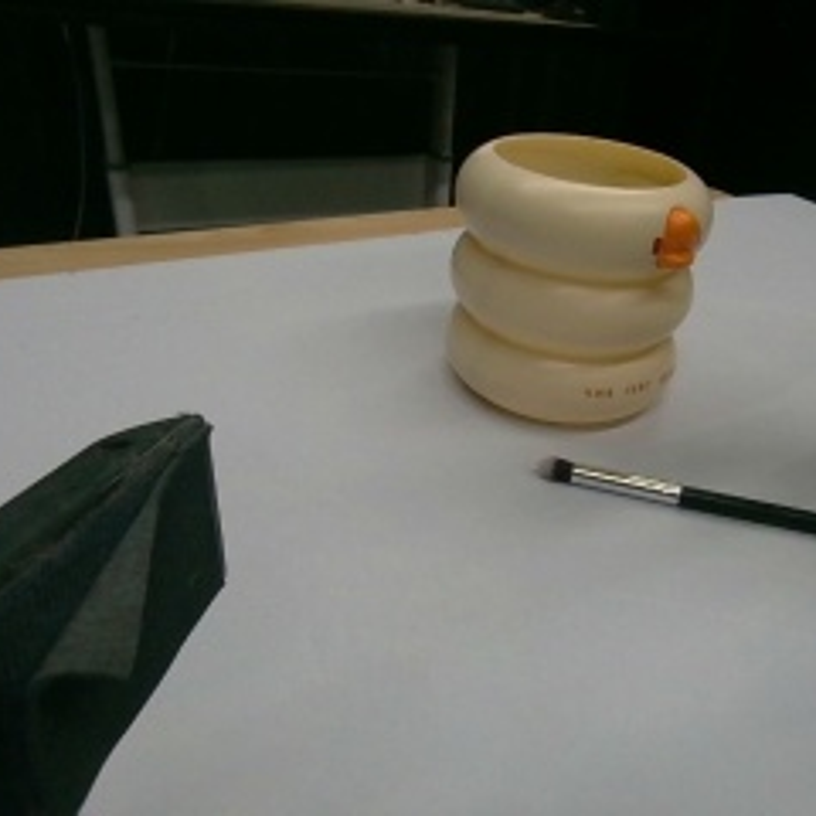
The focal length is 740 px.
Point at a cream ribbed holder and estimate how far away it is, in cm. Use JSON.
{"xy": [583, 209], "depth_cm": 25.9}
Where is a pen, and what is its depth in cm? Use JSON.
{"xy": [634, 484], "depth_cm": 27.7}
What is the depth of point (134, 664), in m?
0.07
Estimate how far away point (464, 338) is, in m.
0.31
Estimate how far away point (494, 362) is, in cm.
29.9
